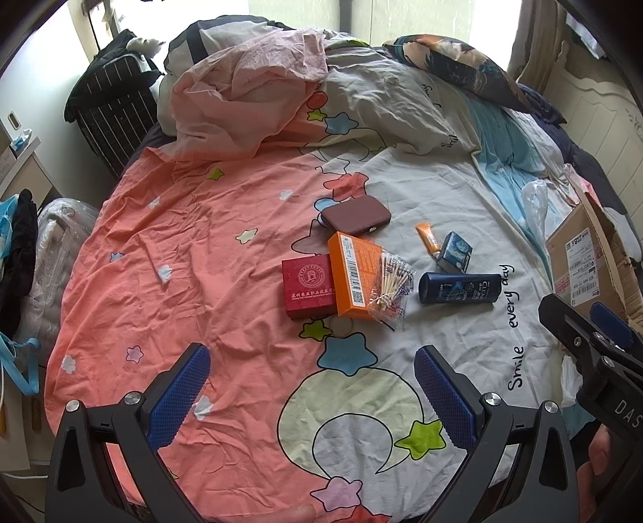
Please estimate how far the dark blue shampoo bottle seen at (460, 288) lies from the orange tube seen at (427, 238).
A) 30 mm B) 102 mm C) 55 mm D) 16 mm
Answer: B)
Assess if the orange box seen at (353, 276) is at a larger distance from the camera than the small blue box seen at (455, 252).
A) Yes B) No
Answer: B)
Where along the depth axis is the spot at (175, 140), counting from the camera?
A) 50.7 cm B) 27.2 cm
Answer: A)
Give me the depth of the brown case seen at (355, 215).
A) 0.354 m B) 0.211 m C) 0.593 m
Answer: A)
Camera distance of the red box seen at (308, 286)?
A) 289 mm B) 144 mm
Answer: A)
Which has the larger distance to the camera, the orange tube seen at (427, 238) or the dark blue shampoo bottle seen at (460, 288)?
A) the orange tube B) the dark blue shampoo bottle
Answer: A)
